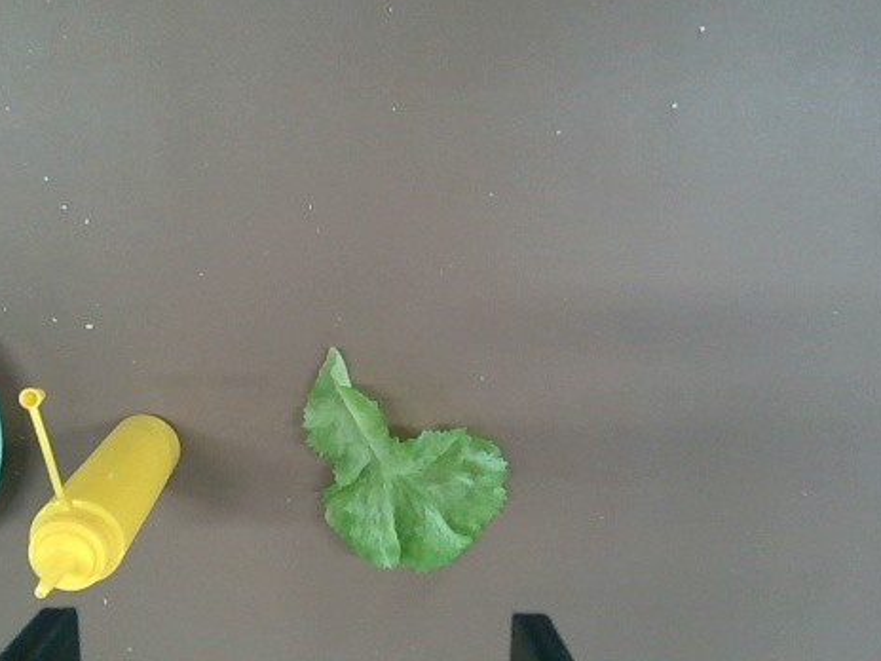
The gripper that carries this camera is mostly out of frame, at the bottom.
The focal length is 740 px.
How far from the tips of my gripper is the yellow plastic squeeze bottle at (86,528)? Round it.
Roughly 9 inches.

How far apart are the fingertips and the leaf at (411,502)? Round it.
Roughly 14 inches.

